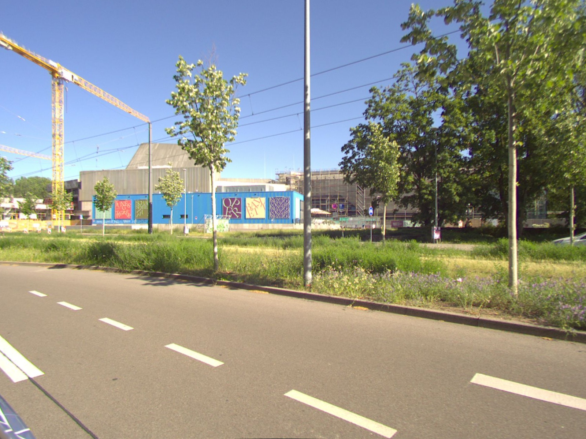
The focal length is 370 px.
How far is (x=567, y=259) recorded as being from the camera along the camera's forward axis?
1162 cm

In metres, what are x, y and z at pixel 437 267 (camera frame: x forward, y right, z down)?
(7.74, 3.01, 0.98)

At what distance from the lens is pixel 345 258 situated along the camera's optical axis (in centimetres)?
868

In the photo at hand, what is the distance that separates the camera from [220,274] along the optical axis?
31.3 ft

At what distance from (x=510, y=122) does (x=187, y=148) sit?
793 centimetres

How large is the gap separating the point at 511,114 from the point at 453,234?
31127 mm

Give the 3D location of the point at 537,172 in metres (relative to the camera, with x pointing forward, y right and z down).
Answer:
(28.51, 18.72, -3.52)

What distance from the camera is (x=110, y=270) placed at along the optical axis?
37.3 ft

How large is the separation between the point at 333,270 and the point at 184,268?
213 inches

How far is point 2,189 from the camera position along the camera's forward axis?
2048 cm

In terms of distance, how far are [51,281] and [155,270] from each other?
9.08 feet

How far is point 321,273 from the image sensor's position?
8.74m

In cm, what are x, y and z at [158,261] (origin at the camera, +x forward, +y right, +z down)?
(1126, -420, 127)

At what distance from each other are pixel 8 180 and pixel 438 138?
30197 millimetres

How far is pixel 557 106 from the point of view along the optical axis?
520 centimetres

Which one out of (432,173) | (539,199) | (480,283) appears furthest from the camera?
(539,199)

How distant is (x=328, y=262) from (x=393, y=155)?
10.8 meters

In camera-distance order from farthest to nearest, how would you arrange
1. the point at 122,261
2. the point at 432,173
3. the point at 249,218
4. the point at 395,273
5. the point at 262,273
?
the point at 249,218 > the point at 432,173 > the point at 122,261 > the point at 262,273 > the point at 395,273

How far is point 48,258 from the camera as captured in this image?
14.1 m

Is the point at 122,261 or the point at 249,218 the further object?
the point at 249,218

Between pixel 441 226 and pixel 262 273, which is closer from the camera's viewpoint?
pixel 262 273

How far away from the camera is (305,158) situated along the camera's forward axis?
7719 millimetres
